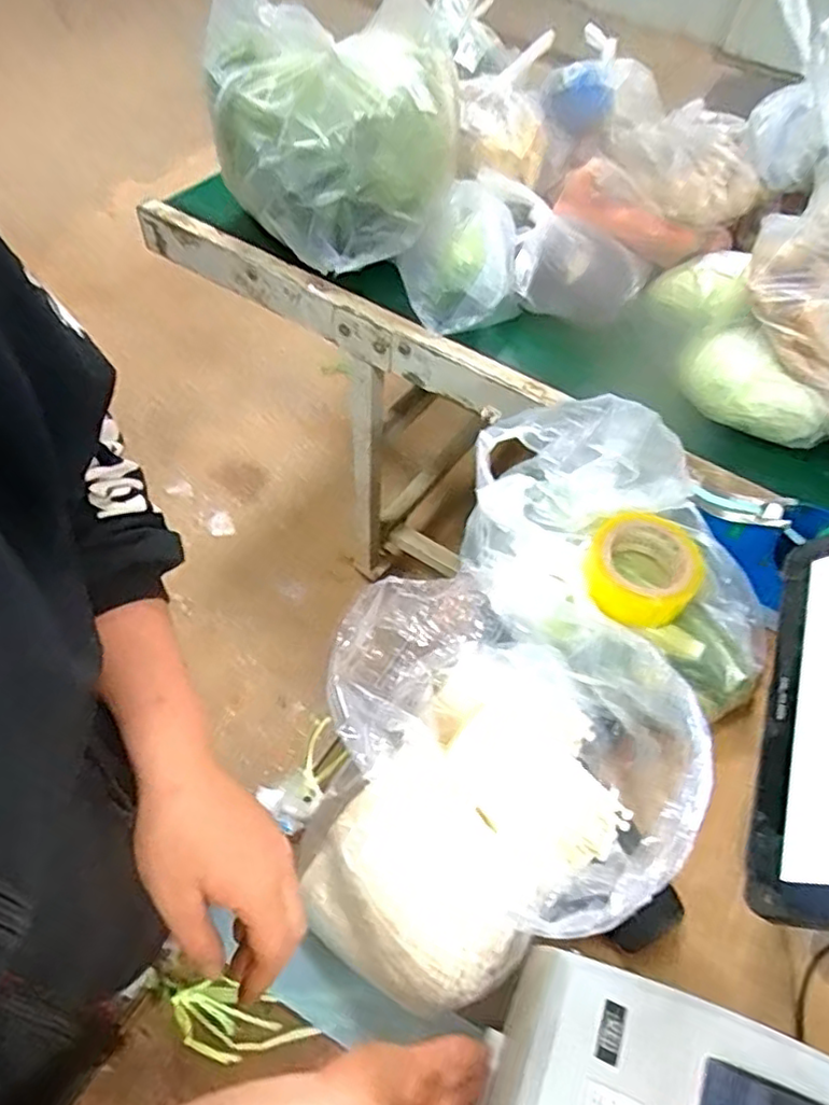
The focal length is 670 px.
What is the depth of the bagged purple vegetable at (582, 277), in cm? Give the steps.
Endpoints: (519, 235), (646, 283)
Actual size ≈ 20.2 cm
Size in pixels = sqrt((646 - 519)^2 + (283 - 235)^2) = 136 px
Distance from the camera = focal length * actual size / size in pixels = 670 * 20.2 / 136 = 99.5 cm
